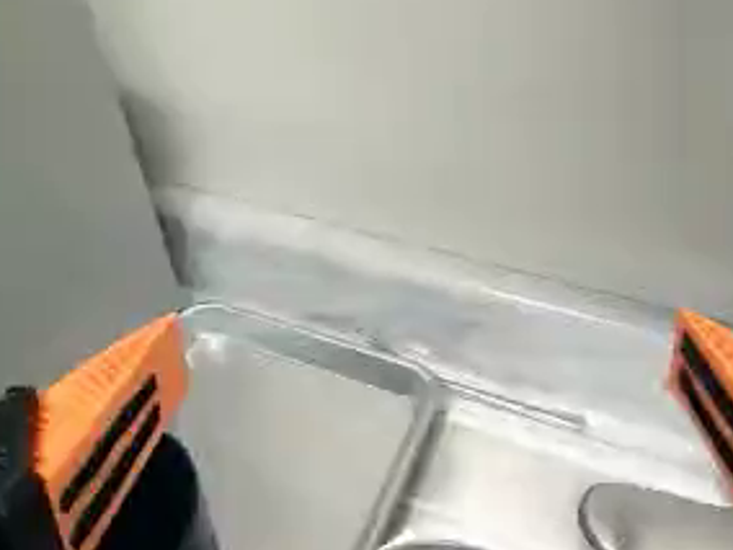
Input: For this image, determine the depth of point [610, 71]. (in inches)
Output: ~13.1 in
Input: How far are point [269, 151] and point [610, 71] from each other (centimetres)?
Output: ~26.6 cm
